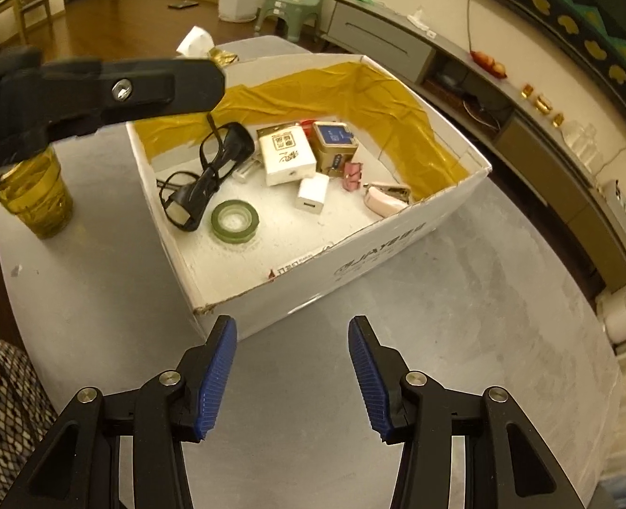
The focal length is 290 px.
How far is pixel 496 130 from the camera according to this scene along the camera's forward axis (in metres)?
1.173

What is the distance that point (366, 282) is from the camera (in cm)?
29.3

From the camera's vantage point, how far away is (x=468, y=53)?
3.832 feet

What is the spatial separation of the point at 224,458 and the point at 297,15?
1.967 meters

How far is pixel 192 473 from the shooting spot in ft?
0.560

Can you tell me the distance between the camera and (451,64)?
4.169 ft

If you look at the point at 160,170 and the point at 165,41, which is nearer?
the point at 160,170

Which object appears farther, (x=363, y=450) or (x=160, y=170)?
(x=160, y=170)

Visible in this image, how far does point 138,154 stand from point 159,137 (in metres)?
0.131

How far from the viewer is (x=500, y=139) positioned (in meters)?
1.109

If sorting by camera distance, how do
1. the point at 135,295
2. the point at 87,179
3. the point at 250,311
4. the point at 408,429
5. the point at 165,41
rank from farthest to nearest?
the point at 165,41 > the point at 87,179 > the point at 135,295 > the point at 250,311 > the point at 408,429

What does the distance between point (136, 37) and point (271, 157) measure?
85.30 inches

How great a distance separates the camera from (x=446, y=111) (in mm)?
1239

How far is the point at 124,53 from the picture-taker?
121.3cm

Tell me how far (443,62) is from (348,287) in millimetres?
1597

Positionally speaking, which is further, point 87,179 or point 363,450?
point 87,179

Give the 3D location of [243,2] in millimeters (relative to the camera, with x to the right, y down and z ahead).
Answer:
(-474, -1884, 1500)

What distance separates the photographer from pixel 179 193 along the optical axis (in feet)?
0.821

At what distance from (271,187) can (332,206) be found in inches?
2.88

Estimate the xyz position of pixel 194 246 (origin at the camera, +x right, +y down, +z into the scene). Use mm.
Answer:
(-114, -7, 263)

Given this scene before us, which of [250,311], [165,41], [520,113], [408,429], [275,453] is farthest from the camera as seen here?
[165,41]

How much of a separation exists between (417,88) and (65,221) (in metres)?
1.555

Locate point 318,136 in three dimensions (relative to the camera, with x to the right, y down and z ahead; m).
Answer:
(0.007, -0.132, 0.308)
